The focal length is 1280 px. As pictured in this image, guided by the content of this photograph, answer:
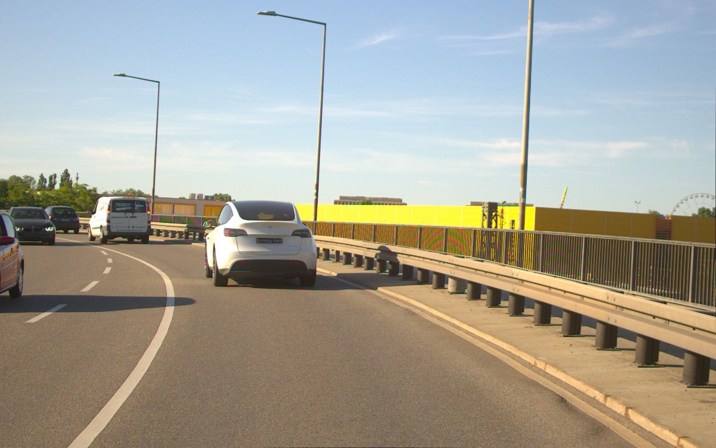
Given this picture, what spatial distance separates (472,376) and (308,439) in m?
3.55

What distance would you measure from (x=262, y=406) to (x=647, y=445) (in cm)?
295

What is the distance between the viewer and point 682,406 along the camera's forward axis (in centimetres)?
930

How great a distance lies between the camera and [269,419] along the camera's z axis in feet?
29.3

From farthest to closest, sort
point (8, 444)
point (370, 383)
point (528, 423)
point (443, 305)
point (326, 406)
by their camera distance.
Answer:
point (443, 305)
point (370, 383)
point (326, 406)
point (528, 423)
point (8, 444)

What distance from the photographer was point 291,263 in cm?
2282

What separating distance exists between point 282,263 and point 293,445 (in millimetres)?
14931

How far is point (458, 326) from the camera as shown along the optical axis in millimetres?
15852

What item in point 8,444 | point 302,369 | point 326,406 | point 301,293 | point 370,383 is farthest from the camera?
point 301,293

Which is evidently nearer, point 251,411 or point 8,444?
point 8,444

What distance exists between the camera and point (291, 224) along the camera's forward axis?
22.7 meters

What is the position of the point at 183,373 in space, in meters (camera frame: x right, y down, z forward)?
(-1.51, 1.35, 11.25)

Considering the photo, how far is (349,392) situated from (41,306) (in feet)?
28.8

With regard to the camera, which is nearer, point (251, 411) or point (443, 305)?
point (251, 411)

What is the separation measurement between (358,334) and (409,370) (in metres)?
3.20

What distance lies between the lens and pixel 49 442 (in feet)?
26.1

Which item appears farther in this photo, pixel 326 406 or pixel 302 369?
pixel 302 369

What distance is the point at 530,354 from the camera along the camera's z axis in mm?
12879

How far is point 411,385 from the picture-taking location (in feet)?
35.2

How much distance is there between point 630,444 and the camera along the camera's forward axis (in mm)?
8236

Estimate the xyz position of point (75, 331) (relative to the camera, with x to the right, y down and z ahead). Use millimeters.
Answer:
(-3228, 1284, 14721)

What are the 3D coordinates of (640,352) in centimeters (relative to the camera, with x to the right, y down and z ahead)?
(280, 130, 1254)

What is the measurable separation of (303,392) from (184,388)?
38.0 inches
